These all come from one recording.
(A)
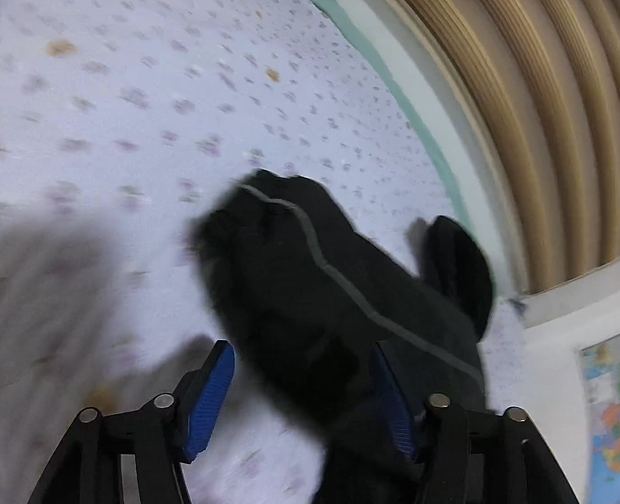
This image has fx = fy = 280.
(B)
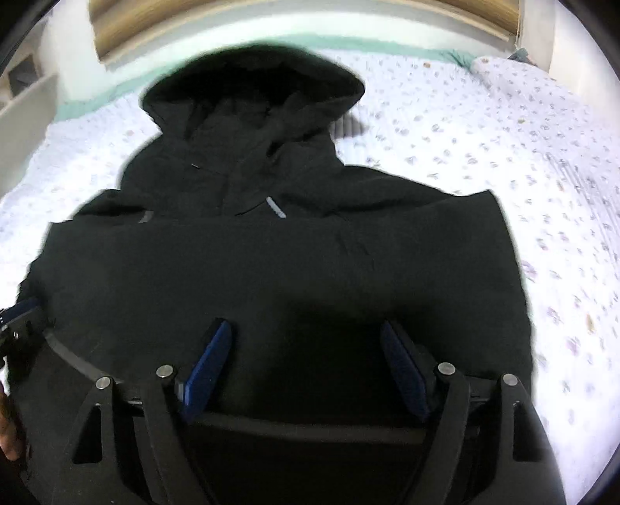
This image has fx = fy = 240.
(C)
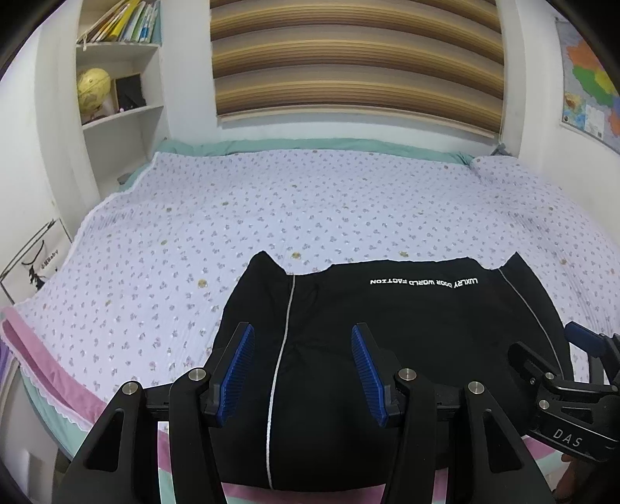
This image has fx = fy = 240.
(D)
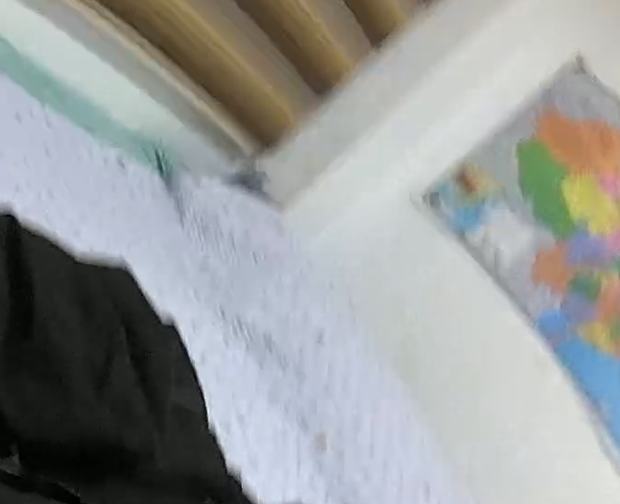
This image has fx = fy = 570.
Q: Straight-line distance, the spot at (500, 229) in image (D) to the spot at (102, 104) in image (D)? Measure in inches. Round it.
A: Straight line: 37 inches.
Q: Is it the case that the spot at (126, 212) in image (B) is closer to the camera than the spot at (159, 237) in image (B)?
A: no
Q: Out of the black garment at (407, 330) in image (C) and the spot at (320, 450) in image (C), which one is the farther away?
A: The black garment at (407, 330) in image (C) is deeper.
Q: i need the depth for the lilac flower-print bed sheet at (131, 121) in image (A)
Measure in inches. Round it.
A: That's 5 inches.
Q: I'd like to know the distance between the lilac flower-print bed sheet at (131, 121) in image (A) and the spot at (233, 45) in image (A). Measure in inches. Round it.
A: Close to 7 inches.
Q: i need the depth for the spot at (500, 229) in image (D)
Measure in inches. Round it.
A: I'd say 52 inches.
